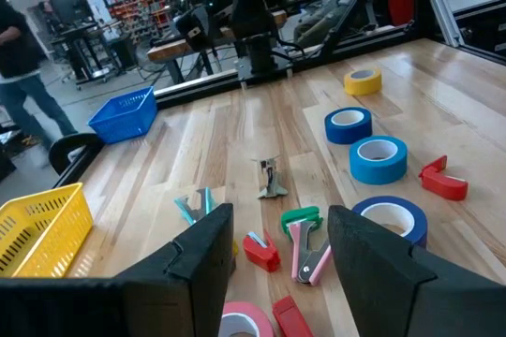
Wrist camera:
[INFO] spatial distance the blue tape roll at x=387, y=210 to the yellow tape at x=362, y=80: 0.311 metres
[INFO] width (the yellow tape at x=362, y=80): 0.059 metres
